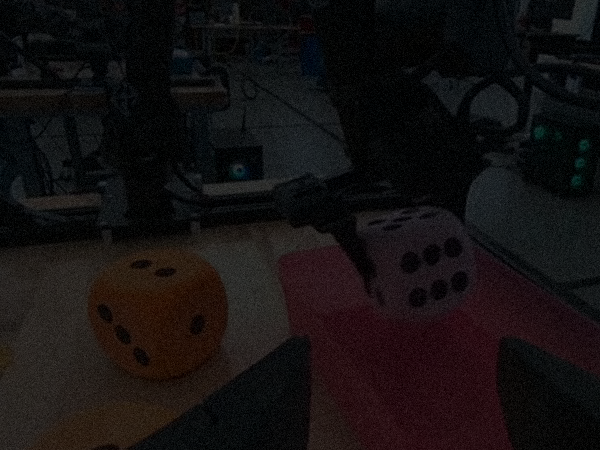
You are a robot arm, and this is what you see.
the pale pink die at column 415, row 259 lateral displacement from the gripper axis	3cm to the right
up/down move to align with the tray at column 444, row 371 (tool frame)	17cm down
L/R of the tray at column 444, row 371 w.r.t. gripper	Right
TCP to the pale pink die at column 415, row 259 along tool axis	26cm
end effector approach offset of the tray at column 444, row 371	28cm
